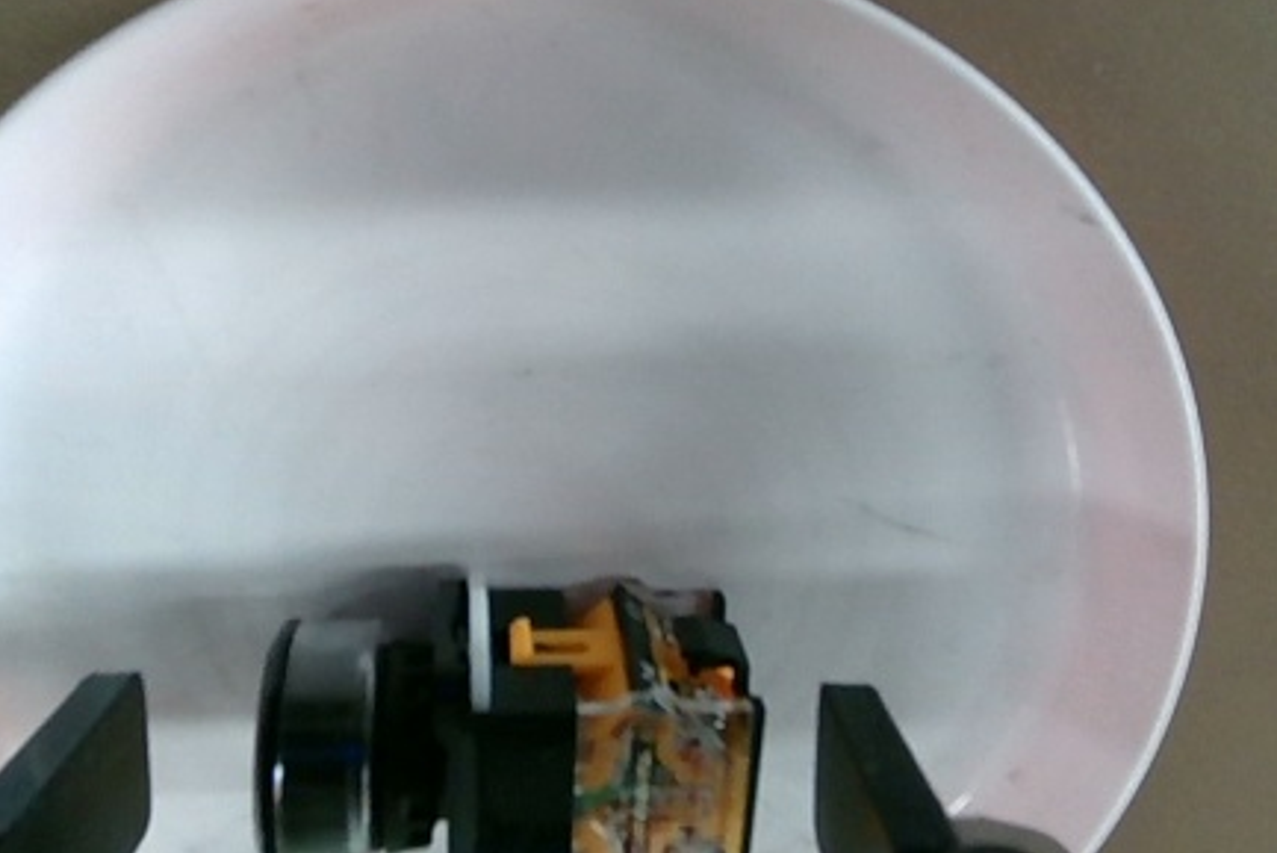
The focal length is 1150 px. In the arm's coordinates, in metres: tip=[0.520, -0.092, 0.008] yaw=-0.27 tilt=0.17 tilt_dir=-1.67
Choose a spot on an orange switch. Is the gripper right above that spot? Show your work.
Orange switch: at (535, 762)
Spot straight below the gripper: (492, 710)
Offset right in the picture ≈ 0.006 m
Offset up in the picture ≈ 0.004 m
Picture right, in the arm's axes = (cos(yaw), sin(yaw)) = (cos(-0.27), sin(-0.27)) = (0.964, -0.267)
Picture up, in the arm's axes = (-sin(yaw), cos(yaw)) = (0.267, 0.964)
Move = offset right × picture right + offset up × picture up = 0.006 × (0.964, -0.267) + 0.004 × (0.267, 0.964) = (0.007, 0.002) m
Target = tip + move = (0.520, -0.092) + (0.007, 0.002) = (0.527, -0.090) m
Distance to move = √(0.007² + 0.002²) = 0.007 m
Lined up (within 0.02 m)? 0.007 < 0.02, so yes
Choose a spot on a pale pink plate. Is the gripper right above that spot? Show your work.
Pale pink plate: at (502, 261)
Spot straight below the gripper: (492, 710)
Offset right in the picture ≈ 0.003 m
Offset up in the picture ≈ 0.064 m
Picture right, in the arm's axes = (cos(yaw), sin(yaw)) = (cos(-0.27), sin(-0.27)) = (0.964, -0.267)
Picture up, in the arm's axes = (-sin(yaw), cos(yaw)) = (0.267, 0.964)
Move = offset right × picture right + offset up × picture up = 0.003 × (0.964, -0.267) + 0.064 × (0.267, 0.964) = (0.020, 0.061) m
Target = tip + move = (0.520, -0.092) + (0.020, 0.061) = (0.540, -0.031) m
Distance to move = √(0.020² + 0.061²) = 0.064 m
Lined up (within 0.02 m)? 0.064 ≥ 0.02, so no
